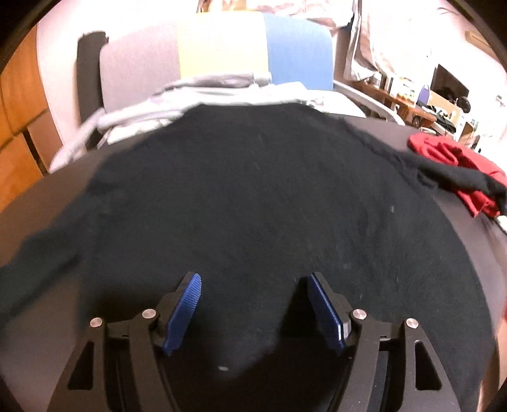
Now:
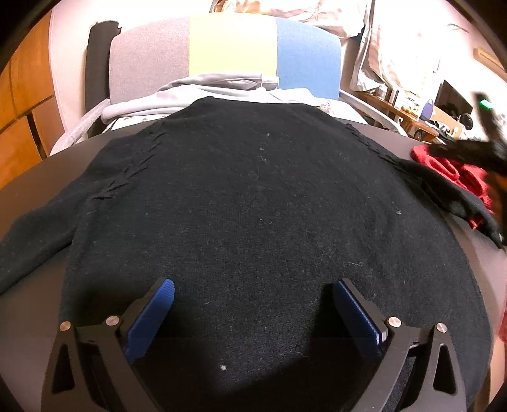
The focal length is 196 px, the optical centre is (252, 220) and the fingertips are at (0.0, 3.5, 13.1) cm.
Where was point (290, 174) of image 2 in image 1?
[282, 176]
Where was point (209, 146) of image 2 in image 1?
[204, 154]
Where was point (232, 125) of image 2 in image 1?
[222, 132]
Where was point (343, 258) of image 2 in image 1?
[332, 258]
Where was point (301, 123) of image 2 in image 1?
[294, 123]
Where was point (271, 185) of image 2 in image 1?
[264, 189]
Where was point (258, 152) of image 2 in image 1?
[251, 157]
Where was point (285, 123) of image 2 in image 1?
[277, 124]
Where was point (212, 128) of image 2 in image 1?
[206, 135]
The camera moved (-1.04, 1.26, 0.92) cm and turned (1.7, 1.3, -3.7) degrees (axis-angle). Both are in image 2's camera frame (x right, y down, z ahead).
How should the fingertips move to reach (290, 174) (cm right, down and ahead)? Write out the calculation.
In image 1: (282, 176)
Lens distortion: too large to triangulate
Depth by eye ≈ 17.8 cm
Right of the camera ≈ 3.6 cm
Down from the camera ≈ -4.3 cm
From the fingertips = (right, down, depth) - fingertips = (3.6, -4.3, 17.8) - (0.0, 3.5, 13.1) = (3.6, -7.8, 4.7) cm
If I closed now, would that point be between the fingertips? no
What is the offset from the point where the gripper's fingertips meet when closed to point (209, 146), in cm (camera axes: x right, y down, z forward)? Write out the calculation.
In image 1: (204, 154)
Lens distortion: too large to triangulate
Depth by eye ≈ 19.7 cm
Right of the camera ≈ -4.6 cm
Down from the camera ≈ -8.0 cm
From the fingertips = (right, down, depth) - fingertips = (-4.6, -8.0, 19.7) - (0.0, 3.5, 13.1) = (-4.6, -11.5, 6.6) cm
If I closed now, would that point be between the fingertips? no
